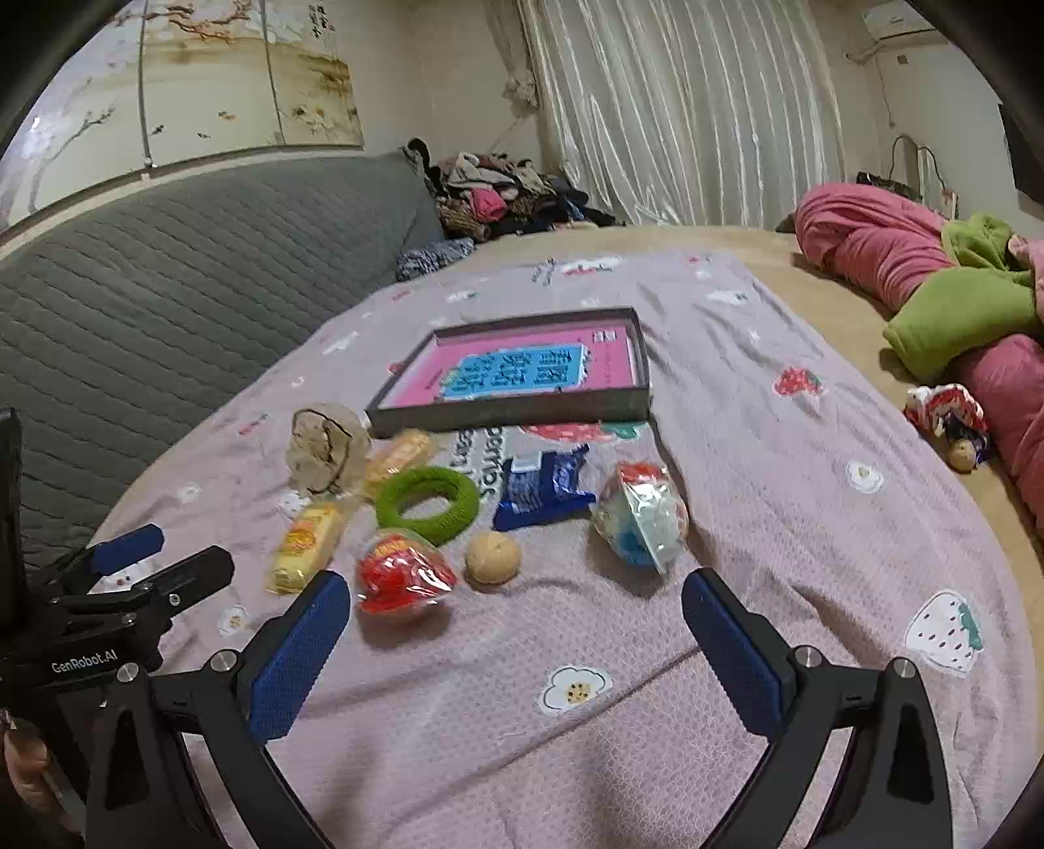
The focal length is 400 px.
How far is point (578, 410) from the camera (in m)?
0.374
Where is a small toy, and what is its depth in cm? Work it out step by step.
Position in the image: (494, 555)
Opposite edges: (465, 557), (521, 557)
Span in the image = 521 - 465 = 56 px
Real span ~ 3.2 cm
Depth = focal length * real span / span in the image = 400 * 3.2 / 56 = 22.9 cm
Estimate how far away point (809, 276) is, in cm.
66.3
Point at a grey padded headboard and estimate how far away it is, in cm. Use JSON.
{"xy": [230, 296], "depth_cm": 68.7}
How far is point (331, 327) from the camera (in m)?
0.829
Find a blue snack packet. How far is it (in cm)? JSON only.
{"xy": [541, 484], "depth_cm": 27.0}
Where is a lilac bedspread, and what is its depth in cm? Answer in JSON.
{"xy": [425, 735], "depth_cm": 16.1}
